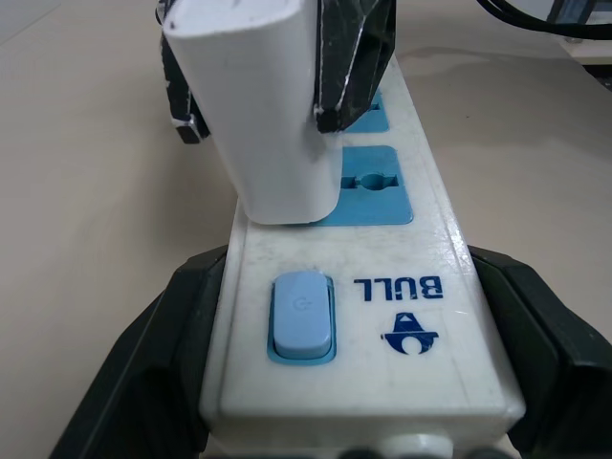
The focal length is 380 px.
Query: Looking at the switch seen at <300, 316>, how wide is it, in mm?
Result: 11 millimeters
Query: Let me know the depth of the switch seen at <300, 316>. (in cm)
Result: 7.2 centimeters
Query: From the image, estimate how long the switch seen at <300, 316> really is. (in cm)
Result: 1.8 centimeters
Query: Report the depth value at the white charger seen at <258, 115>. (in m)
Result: 0.064 meters
